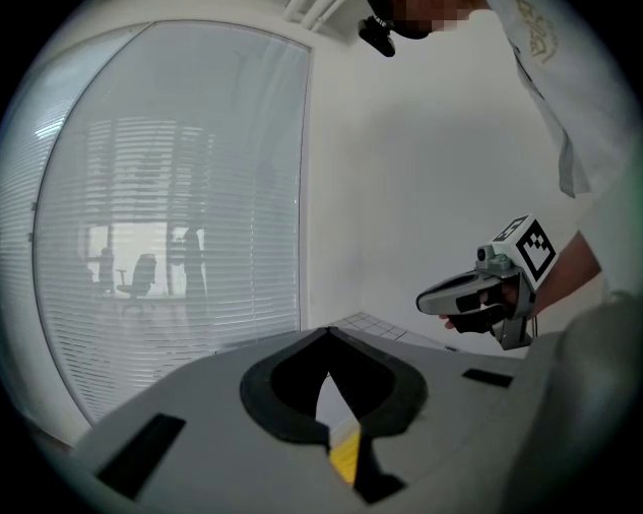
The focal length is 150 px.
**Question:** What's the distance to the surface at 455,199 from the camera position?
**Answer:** 345 millimeters

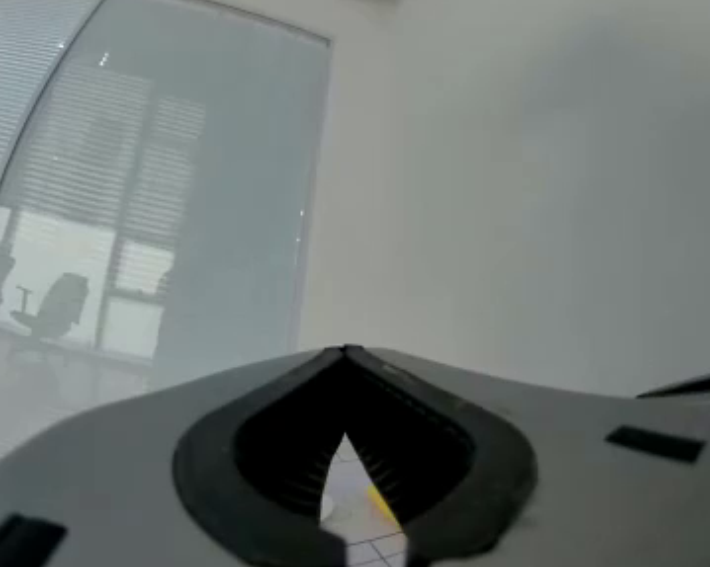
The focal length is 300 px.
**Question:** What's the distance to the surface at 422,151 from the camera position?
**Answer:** 942 millimeters

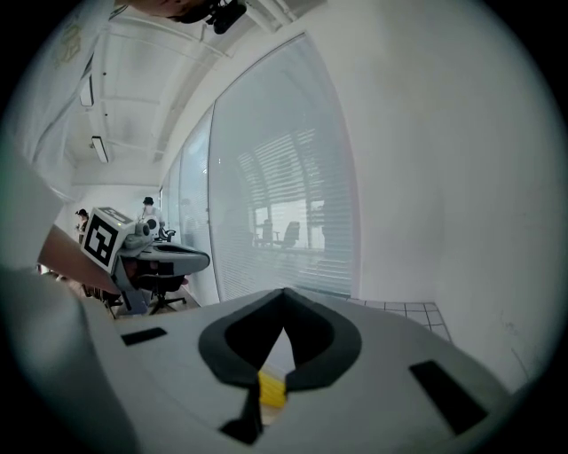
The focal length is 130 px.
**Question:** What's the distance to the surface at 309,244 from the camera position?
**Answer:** 540 millimeters

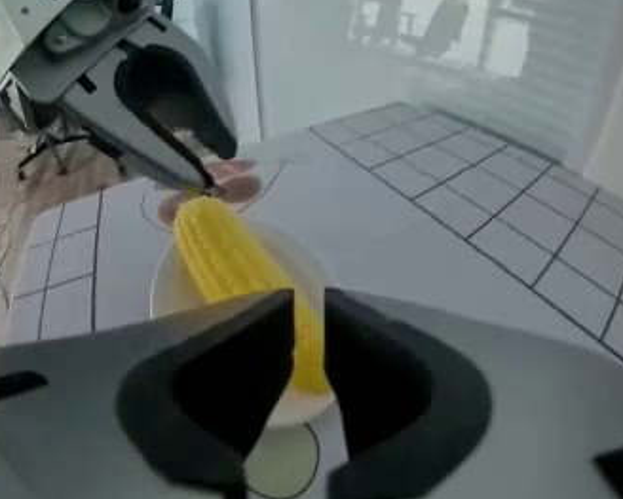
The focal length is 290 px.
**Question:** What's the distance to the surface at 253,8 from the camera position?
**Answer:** 761 millimeters

